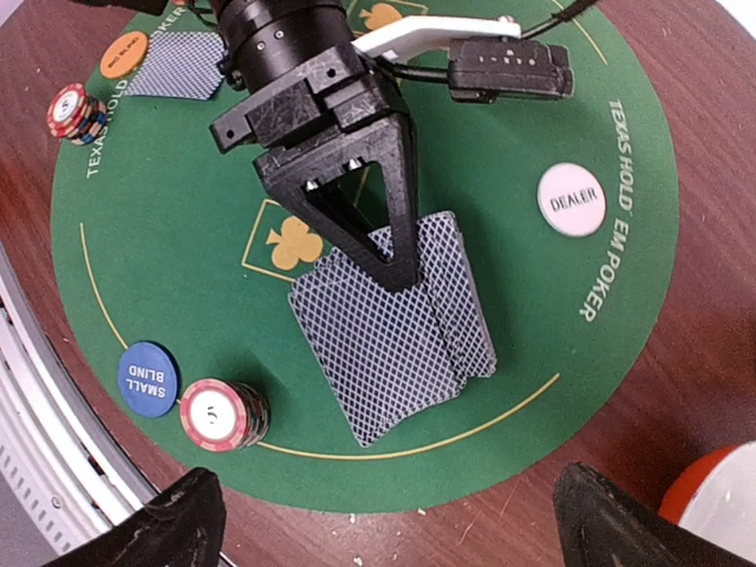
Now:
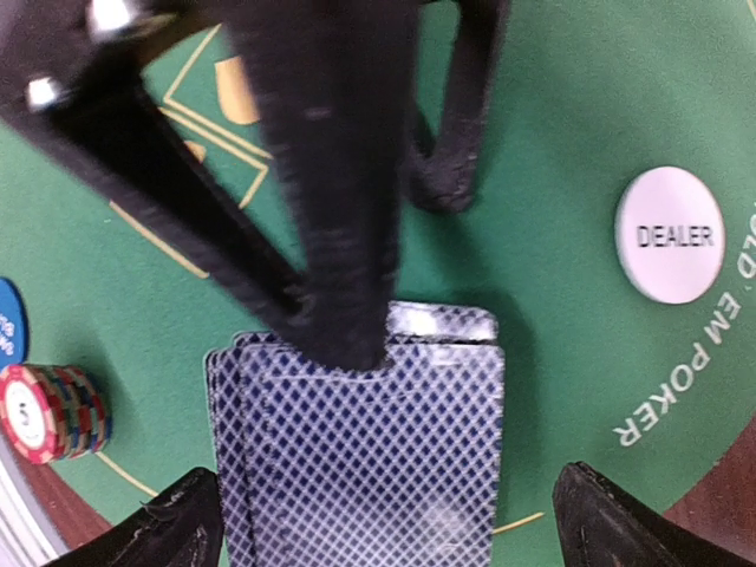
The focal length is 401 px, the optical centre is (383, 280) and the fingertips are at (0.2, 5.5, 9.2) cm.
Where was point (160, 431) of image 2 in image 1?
[312, 400]
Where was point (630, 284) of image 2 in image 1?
[555, 231]
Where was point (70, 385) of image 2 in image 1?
[243, 387]
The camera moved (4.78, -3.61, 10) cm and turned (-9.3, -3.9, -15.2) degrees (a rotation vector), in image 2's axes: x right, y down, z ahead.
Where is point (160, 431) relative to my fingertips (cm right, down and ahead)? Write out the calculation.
In image 1: (312, 400)
Lens distortion: too large to triangulate
Estimated depth ~ 12.9 cm
Right of the camera ~ -8.5 cm
Down from the camera ~ 5.8 cm
Offset = (right, down, depth) - fingertips = (-8.5, 5.8, 12.9) - (0.2, 5.5, 9.2) = (-8.7, 0.3, 3.7) cm
Between the fingers? no
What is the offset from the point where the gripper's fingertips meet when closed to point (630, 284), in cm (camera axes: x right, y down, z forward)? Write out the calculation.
In image 1: (555, 231)
Lens distortion: noticeable, but triangulation still works here
With the camera's turn undone = (555, 231) rotated by (9.3, 3.9, 15.2) degrees = (609, 215)
Shift in y = 215 - 284 = -69 px
Pixels from centre = 215 - 280 = -65 px
Depth = (focal length * move down - pixels from centre * move ahead) / shift = (401 * (-3.61) - (-65) * 10) / (-69) = (-1447.61 - (-650)) / (-69) = -797.61 / (-69) = 11.6 cm
Right of the camera ~ 8.2 cm
Down from the camera ~ 0.1 cm
Offset = (right, down, depth) - fingertips = (8.2, 0.1, 11.6) - (0.2, 5.5, 9.2) = (8.0, -5.4, 2.4) cm
Between the fingers? no
